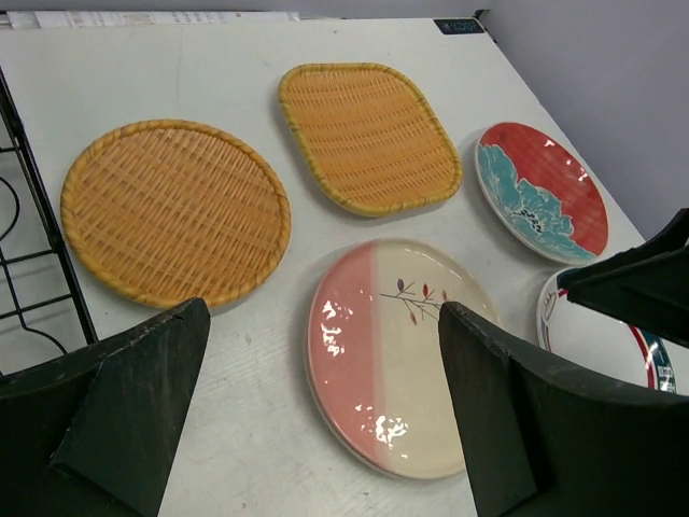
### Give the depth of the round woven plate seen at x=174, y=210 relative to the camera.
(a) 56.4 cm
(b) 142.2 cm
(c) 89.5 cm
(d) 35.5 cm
d

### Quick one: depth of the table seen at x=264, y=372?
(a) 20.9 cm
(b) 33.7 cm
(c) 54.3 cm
b

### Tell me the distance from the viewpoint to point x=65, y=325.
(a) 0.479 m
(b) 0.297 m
b

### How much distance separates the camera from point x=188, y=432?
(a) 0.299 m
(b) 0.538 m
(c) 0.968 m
a

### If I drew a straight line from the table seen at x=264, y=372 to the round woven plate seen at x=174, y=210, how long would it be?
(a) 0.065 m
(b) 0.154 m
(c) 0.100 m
b

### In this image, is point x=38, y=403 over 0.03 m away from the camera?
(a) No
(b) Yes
b

